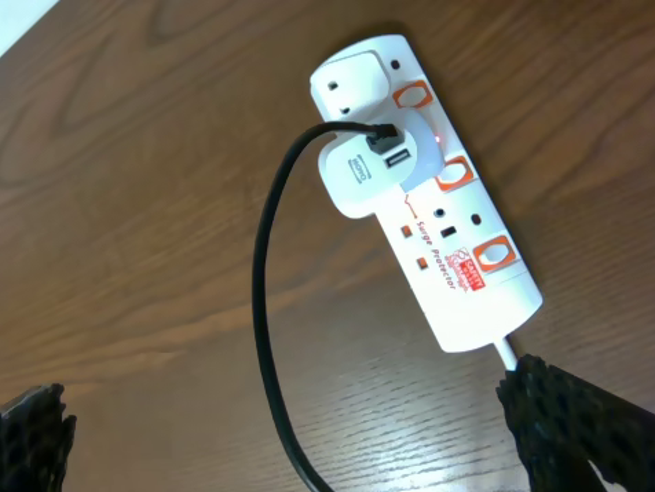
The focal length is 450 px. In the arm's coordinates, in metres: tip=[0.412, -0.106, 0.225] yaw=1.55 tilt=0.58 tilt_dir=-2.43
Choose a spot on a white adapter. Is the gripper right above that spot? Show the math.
White adapter: at (412, 183)
Going straight down, the gripper lands at: (404, 294)
Offset right in the image ≈ 0.011 m
Offset up in the image ≈ 0.069 m
Image right, in the arm's axes = (cos(yaw), sin(yaw)) = (cos(1.55), sin(1.55)) = (0.021, 1.000)
Image up, in the arm's axes = (-sin(yaw), cos(yaw)) = (-1.000, 0.021)
Move = offset right · image right + offset up · image up = 0.011 · (0.021, 1.000) + 0.069 · (-1.000, 0.021) = (-0.069, 0.012) m
Goal = tip + move = (0.412, -0.106) + (-0.069, 0.012) = (0.343, -0.094) m
Distance to move = √((-0.069)² + 0.012²) = 0.070 m
Lined up (within 0.02 m)? 0.070 ≥ 0.02, so no
